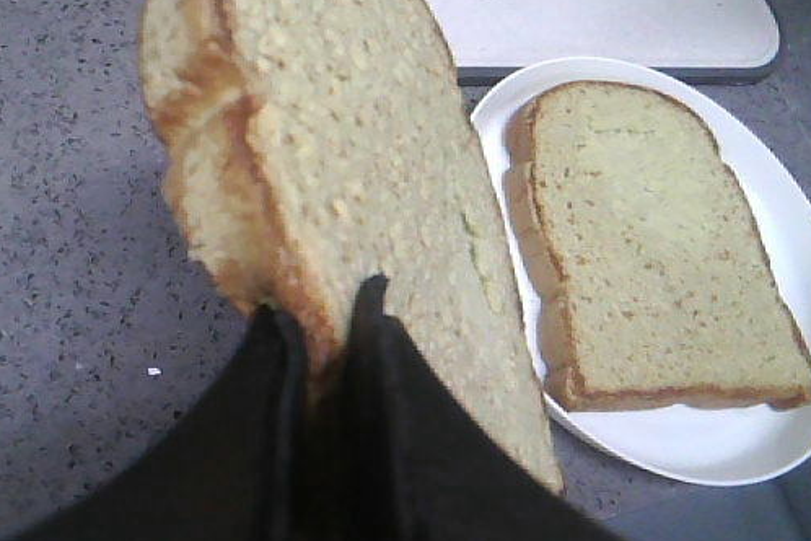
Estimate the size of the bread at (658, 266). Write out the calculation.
Physical span ≈ 14.0 cm
Opposite edges: (621, 84), (687, 403)
Span in the image = √((687 − 621)² + (403 − 84)²) = 326 px
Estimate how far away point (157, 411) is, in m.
0.254
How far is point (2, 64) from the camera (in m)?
0.295
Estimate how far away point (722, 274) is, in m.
0.326
